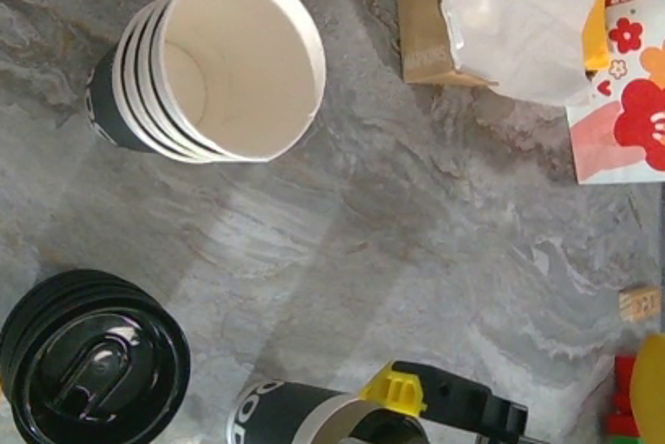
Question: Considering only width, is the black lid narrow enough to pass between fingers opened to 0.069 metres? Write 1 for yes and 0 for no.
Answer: 0

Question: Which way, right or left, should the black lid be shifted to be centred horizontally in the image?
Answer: right

